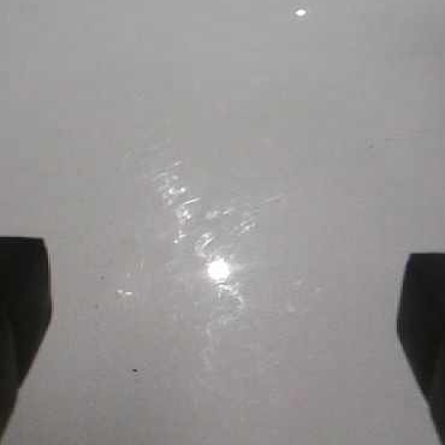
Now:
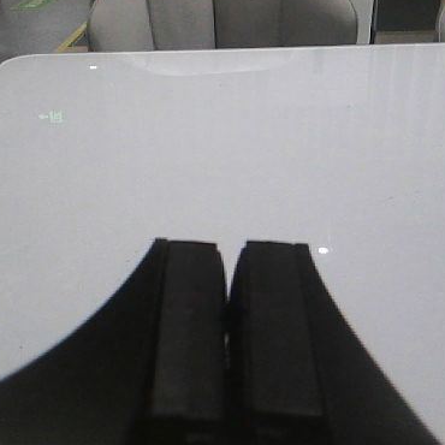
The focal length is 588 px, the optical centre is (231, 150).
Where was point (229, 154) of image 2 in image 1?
[195, 90]
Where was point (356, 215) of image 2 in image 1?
[337, 176]
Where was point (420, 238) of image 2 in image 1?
[403, 204]
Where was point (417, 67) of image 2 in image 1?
out of view
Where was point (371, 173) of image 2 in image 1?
[350, 106]
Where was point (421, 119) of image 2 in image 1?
[405, 6]
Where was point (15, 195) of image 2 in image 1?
out of view
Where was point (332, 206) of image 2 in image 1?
[311, 163]
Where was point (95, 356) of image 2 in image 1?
on the gripper
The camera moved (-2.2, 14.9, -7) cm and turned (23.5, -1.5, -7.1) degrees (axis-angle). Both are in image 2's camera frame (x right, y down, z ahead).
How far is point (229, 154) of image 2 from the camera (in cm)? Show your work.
In image 1: (195, 90)
Lens distortion: small
Without the rotation = (195, 90) rotated by (-23.5, 1.5, 7.1) degrees = (202, 333)
Parallax in y = 333 - 154 = 179 px
Pixels from centre = 333 - 150 = 183 px
Depth = (focal length * move down - pixels from centre * move ahead) / parallax = (588 * 14.9 - 183 * (-7)) / 179 = (8761.2 - (-1281)) / 179 = 10042.2 / 179 = 56.1 cm
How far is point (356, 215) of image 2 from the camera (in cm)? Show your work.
In image 1: (337, 176)
Lens distortion: small
Without the rotation = (337, 176) rotated by (-23.5, 1.5, 7.1) degrees = (346, 454)
Parallax in y = 454 - 215 = 239 px
Pixels from centre = 454 - 150 = 304 px
Depth = (focal length * move down - pixels from centre * move ahead) / parallax = (588 * 14.9 - 304 * (-7)) / 239 = (8761.2 - (-2128)) / 239 = 10889.2 / 239 = 45.6 cm
